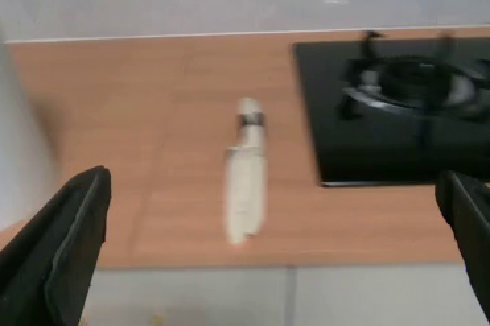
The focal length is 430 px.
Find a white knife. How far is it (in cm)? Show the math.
Location: (245, 186)
Endpoints: (226, 170), (266, 170)
Size in the image = 266 - 226 = 40 px
Physical size ≈ 4.6 cm
Distance from the camera = focal length × physical size / size in the image = 430 × 4.6 / 40 = 49.4 cm
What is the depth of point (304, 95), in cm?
65.0
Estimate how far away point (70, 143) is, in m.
0.572
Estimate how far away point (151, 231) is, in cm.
44.4
